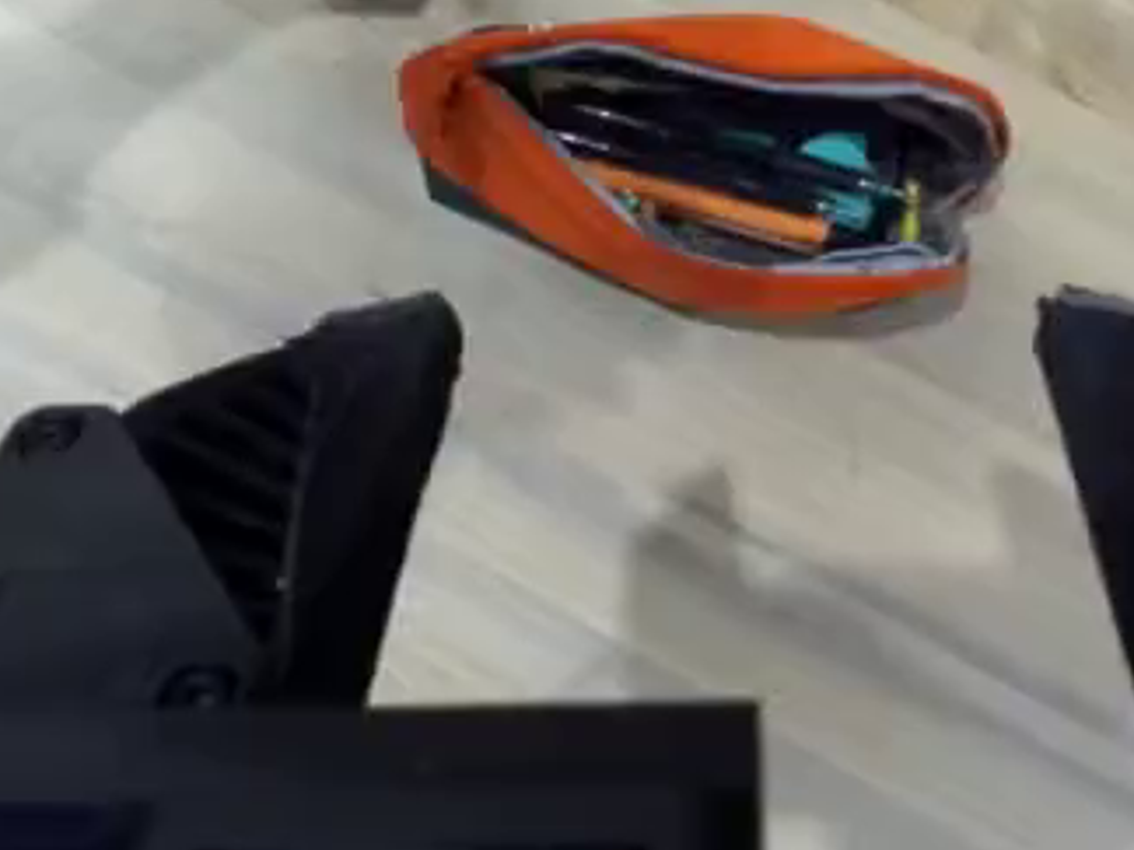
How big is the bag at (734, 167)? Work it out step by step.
Actual span ≈ 21.8 cm
Endpoints: (425, 167), (999, 167)
Span in the image = 999 - 425 = 574 px
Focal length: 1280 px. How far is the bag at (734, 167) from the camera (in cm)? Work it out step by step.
Depth = focal length * actual span / span in the image = 1280 * 21.8 / 574 = 48.6 cm
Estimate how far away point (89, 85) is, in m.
0.53
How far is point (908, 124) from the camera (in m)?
0.50
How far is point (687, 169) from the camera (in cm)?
49.8
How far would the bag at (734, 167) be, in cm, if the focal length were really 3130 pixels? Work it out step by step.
Depth = focal length * actual span / span in the image = 3130 * 21.8 / 574 = 118.9 cm
